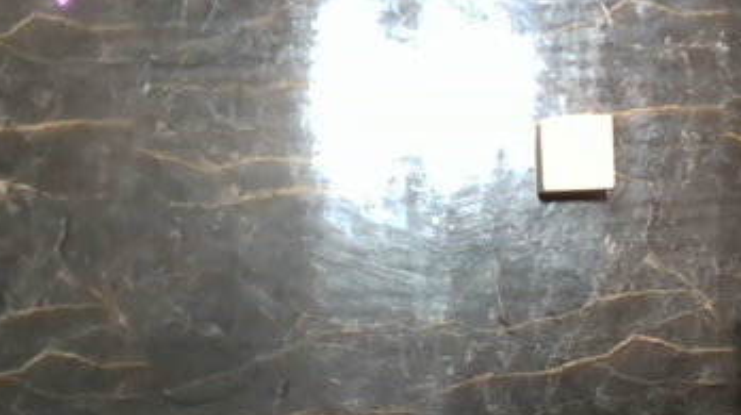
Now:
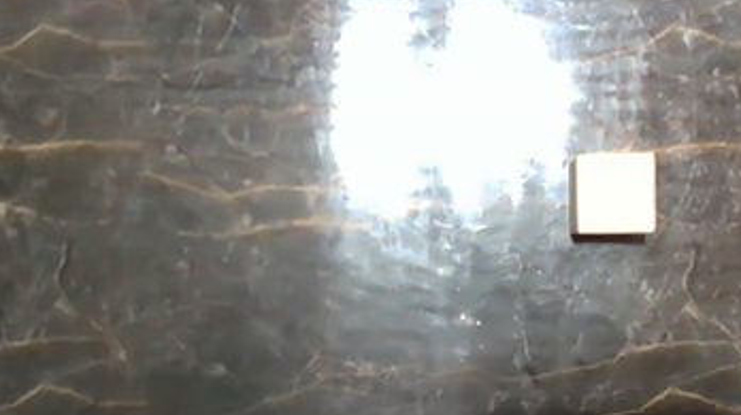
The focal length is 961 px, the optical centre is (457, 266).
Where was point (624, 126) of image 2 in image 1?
[585, 93]
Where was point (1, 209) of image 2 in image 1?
[2, 187]
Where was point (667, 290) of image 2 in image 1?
[628, 243]
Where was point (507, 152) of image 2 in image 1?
[477, 121]
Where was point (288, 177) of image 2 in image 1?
[272, 149]
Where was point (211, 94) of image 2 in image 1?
[197, 73]
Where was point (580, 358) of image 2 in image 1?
[550, 309]
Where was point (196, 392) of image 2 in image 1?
[193, 353]
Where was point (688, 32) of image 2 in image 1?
[641, 4]
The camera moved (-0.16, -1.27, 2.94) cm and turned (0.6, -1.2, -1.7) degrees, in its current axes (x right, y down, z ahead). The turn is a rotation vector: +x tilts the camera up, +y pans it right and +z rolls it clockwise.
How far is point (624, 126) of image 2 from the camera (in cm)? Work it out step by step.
Match in image 1: (585, 93)
Lens distortion: small
With the camera's turn undone = (585, 93) rotated by (-0.6, 1.2, 1.7) degrees = (610, 107)
Parallax in y = 107 - 126 = -19 px
Pixels from centre = 107 - 266 = -159 px
Depth = (focal length * move down - pixels from centre * move ahead) / parallax = (961 * (-1.27) - (-159) * 2.94) / (-19) = (-1220.47 - (-467.46)) / (-19) = -753.01 / (-19) = 39.6 cm
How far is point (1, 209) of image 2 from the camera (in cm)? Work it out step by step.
Match in image 1: (2, 187)
Lens distortion: small
With the camera's turn undone = (2, 187) rotated by (-0.6, 1.2, 1.7) degrees = (29, 185)
Parallax in x = 29 - 1 = 28 px
Pixels from centre = 29 - 457 = -428 px
Depth = (focal length * move right - pixels from centre * move ahead) / parallax = (961 * (-0.16) - (-428) * 2.94) / 28 = (-153.76 - (-1258.32)) / 28 = 1104.56 / 28 = 39.4 cm
